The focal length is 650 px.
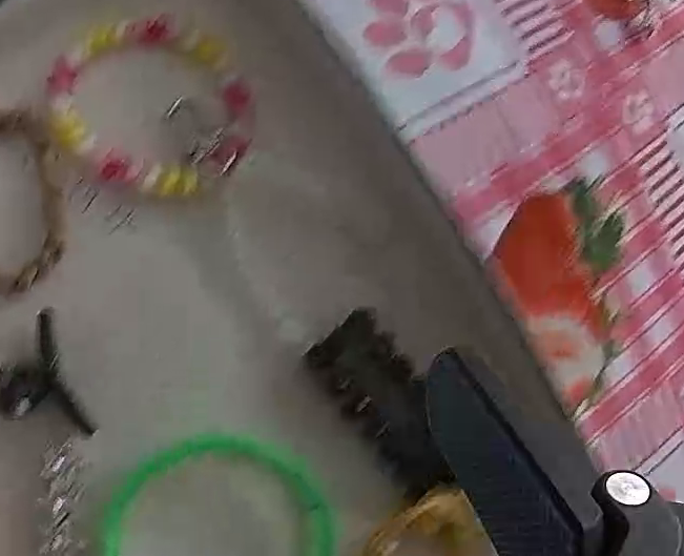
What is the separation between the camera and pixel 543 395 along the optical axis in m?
0.214

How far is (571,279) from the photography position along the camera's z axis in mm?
251

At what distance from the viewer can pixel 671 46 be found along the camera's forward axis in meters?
0.272

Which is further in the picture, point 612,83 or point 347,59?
point 612,83

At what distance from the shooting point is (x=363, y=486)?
0.726ft

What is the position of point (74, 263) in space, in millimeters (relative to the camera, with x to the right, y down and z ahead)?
(-88, -4, 202)

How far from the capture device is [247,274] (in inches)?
8.45

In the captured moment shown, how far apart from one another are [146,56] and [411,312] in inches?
5.09

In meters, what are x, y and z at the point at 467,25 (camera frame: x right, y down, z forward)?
(0.055, -0.098, 0.246)

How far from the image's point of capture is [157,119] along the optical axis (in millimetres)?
210

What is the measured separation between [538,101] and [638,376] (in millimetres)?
122

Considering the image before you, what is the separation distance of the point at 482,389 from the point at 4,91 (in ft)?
0.615

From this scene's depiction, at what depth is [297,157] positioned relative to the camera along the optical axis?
0.722ft

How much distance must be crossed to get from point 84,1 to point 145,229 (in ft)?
0.280

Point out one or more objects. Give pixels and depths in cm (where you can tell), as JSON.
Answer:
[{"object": "yellow ring bracelet", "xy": [413, 546]}, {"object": "pink-and-yellow bead bracelet", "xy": [156, 120]}, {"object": "small black clip", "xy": [40, 383], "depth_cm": 18.5}, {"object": "brown beaded bracelet", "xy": [3, 214]}, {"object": "green bangle", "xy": [219, 535]}]

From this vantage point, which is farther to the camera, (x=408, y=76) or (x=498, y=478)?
(x=408, y=76)

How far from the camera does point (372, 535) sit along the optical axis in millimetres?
218

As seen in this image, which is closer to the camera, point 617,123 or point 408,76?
point 408,76
